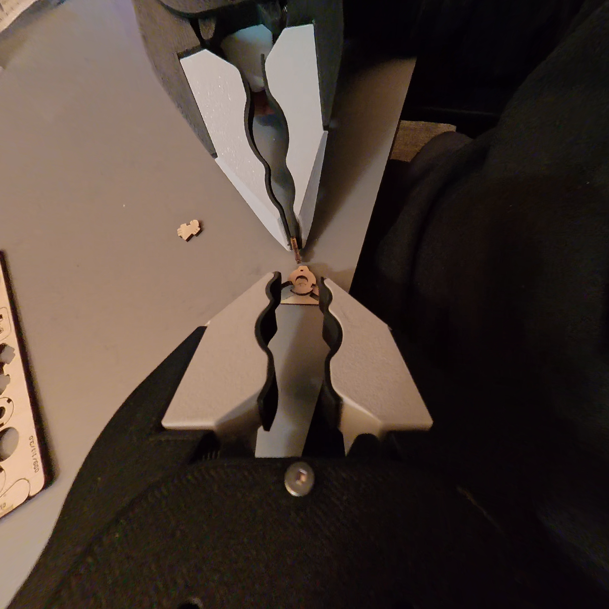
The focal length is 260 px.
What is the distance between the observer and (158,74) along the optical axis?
0.392 feet

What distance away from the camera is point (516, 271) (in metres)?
0.114

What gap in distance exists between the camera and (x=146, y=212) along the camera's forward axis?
0.199 meters

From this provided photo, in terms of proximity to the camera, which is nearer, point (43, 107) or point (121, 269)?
point (121, 269)

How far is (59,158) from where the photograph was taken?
9.08 inches

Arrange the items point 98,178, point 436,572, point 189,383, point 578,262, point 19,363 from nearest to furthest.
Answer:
point 436,572, point 189,383, point 578,262, point 19,363, point 98,178

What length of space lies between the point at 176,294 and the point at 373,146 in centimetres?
18.2

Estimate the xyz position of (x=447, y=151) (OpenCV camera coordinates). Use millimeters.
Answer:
(155, -166, 277)

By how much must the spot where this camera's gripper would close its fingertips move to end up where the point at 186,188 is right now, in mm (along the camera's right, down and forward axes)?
(-93, -77, 50)

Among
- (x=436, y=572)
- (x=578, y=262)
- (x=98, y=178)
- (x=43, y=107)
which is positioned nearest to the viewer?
(x=436, y=572)

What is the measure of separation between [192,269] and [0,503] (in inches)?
6.30

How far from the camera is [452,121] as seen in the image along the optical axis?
0.933 feet

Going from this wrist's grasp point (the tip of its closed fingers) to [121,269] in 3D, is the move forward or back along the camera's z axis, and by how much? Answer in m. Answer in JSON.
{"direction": "forward", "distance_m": 0.031}

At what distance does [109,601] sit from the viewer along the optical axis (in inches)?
1.45

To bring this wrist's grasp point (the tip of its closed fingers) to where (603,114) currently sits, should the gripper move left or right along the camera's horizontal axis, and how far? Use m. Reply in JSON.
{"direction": "right", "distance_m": 0.127}

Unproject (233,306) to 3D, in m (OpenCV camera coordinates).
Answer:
(-0.029, 0.001, 0.107)

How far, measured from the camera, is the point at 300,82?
0.402ft

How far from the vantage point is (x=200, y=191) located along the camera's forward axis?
20.0 centimetres

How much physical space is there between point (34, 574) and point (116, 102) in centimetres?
34.6

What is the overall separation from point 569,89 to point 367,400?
177 millimetres

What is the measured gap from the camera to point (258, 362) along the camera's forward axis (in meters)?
0.081

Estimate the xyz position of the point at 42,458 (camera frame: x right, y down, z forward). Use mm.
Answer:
(-146, 86, 142)

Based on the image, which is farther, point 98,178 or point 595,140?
point 98,178

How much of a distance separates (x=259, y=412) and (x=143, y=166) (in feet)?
0.792

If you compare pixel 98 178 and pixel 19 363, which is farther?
pixel 98 178

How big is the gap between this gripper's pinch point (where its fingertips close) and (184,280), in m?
0.085

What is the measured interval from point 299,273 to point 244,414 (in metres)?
0.104
